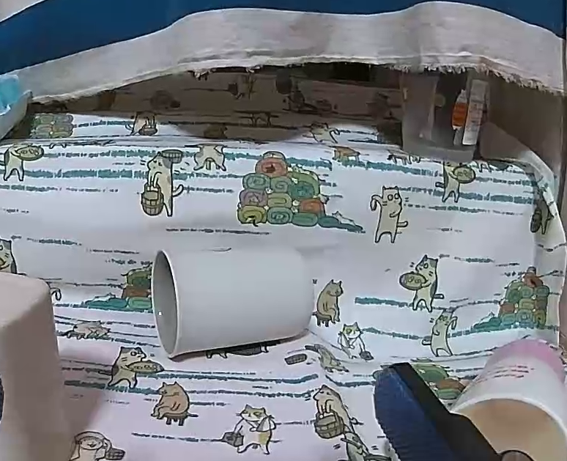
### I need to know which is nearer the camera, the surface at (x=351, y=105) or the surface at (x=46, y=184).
The surface at (x=46, y=184), I think.

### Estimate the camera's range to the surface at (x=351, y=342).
About 0.407 metres from the camera.

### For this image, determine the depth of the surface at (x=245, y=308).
0.320 metres, roughly.

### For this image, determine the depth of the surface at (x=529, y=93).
Estimated at 0.446 metres.

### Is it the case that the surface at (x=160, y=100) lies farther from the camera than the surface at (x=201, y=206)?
yes

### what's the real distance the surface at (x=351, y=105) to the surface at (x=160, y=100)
Somewhere around 0.227 metres.

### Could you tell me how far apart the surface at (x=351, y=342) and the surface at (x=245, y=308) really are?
My estimate is 0.134 metres.

